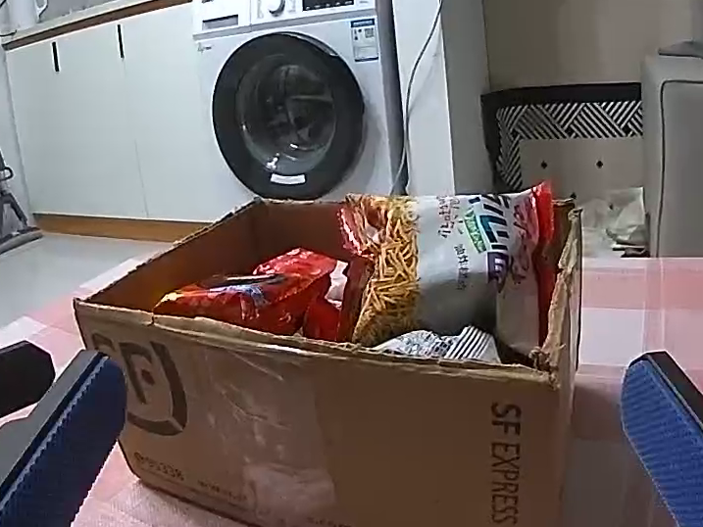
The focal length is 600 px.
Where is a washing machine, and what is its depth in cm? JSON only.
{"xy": [299, 81], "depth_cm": 239.9}
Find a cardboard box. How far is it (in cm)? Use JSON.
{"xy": [420, 465], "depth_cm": 20.3}
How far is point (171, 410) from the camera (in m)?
0.254
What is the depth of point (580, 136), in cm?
275.2
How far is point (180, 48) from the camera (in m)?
2.538
